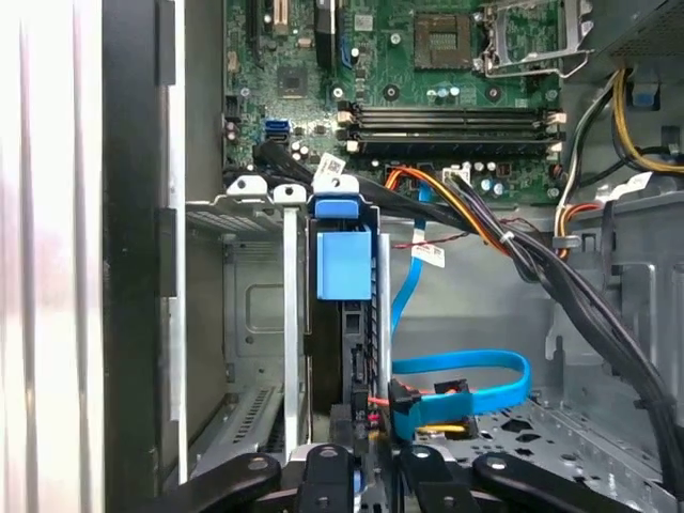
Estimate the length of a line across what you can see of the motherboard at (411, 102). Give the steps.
Real size: about 24.0 cm
Edges: (226, 102), (558, 102)
Apparent size = 558 - 226 = 332 px
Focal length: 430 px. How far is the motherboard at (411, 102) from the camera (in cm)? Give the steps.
Distance = focal length * real size / apparent size = 430 * 24.0 / 332 = 31.1 cm
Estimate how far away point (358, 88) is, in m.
0.305
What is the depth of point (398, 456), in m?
0.113
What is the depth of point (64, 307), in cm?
31.6
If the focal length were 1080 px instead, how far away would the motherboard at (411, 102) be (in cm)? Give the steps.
Distance = focal length * real size / apparent size = 1080 * 24.0 / 332 = 78.1 cm
